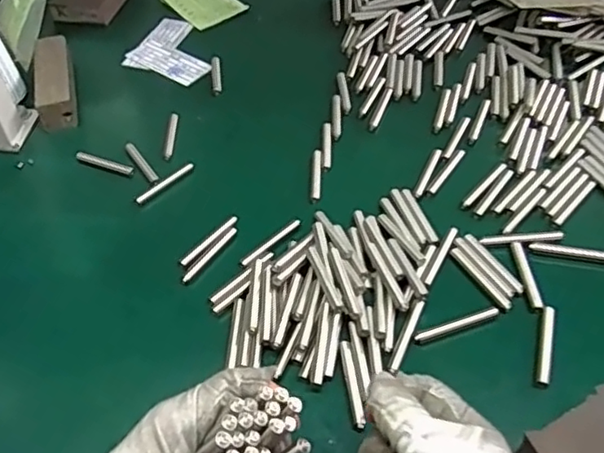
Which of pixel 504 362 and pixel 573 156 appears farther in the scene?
pixel 573 156

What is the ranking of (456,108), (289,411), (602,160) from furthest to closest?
(456,108), (602,160), (289,411)

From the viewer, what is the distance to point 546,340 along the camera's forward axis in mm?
406

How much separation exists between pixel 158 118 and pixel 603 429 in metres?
0.44

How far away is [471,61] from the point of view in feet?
2.07

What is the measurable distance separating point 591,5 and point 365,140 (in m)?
0.31

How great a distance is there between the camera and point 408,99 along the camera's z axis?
59.7 cm

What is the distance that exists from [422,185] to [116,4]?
45.9cm

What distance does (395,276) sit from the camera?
43.9cm

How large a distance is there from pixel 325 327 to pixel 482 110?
0.28 m

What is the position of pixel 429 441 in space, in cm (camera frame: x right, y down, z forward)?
(5.5, 9.3, 27.8)

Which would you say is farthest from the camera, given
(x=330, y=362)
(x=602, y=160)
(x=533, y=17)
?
(x=533, y=17)

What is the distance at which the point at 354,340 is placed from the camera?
0.41 metres

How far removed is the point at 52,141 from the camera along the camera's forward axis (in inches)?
22.98

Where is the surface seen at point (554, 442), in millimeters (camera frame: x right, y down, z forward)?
(132, 113, 337)

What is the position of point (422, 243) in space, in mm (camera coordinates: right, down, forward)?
(87, 12, 465)

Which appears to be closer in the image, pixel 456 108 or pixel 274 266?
pixel 274 266

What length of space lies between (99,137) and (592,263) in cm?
42.4

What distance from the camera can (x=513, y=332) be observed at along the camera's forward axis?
41.8cm

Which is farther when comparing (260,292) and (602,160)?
(602,160)

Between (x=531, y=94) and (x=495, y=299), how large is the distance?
0.24m

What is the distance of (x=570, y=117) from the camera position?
56.1 centimetres

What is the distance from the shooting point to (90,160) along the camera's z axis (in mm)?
549
